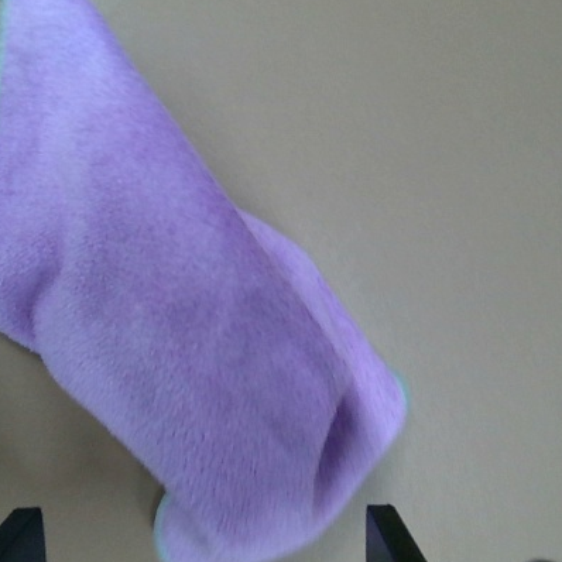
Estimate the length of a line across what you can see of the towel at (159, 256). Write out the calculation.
Actual span ≈ 8.7 cm
Opposite edges: (38, 353), (229, 201)
Apparent span = sqrt((229 - 38)^2 + (353 - 201)^2) = 244 px
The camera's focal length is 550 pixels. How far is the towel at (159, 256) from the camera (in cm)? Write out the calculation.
Depth = focal length * actual span / apparent span = 550 * 8.7 / 244 = 19.6 cm
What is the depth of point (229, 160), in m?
0.218
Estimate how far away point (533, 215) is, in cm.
21.8
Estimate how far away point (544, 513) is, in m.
0.216
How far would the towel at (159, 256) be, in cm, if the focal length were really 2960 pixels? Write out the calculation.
Depth = focal length * actual span / apparent span = 2960 * 8.7 / 244 = 105.5 cm
